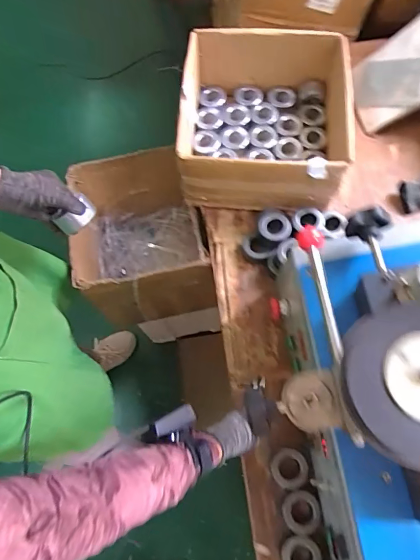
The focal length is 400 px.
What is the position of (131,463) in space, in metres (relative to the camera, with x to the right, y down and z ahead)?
(-0.089, 0.207, 0.449)

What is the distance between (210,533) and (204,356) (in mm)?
547

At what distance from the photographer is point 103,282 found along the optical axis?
82.0cm

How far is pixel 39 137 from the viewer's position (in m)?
2.24

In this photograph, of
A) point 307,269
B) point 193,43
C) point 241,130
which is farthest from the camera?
point 241,130

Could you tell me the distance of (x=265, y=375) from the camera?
2.419ft

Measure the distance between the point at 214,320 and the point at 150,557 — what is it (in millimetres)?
742

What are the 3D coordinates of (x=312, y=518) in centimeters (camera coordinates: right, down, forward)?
(16.2, 37.5, 62.7)

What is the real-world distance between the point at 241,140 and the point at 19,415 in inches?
26.92

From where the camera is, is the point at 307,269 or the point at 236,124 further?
the point at 236,124

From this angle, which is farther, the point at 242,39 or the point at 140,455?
the point at 242,39

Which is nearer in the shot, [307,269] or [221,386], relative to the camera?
[307,269]

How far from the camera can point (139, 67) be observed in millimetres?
1890

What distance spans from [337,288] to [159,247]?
562 millimetres

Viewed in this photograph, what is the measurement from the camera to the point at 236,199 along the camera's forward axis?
0.81 metres

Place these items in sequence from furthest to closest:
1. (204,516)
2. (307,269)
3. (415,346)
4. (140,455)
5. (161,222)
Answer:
1. (204,516)
2. (161,222)
3. (307,269)
4. (140,455)
5. (415,346)

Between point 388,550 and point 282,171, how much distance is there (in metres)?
0.58

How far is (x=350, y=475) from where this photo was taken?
1.731 feet

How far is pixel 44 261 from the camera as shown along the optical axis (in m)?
0.78

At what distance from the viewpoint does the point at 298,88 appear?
89.4 centimetres

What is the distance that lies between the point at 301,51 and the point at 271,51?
62 millimetres

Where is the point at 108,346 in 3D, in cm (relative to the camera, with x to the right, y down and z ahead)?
(-34.2, 22.4, 133.5)

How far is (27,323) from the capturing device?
0.57 metres
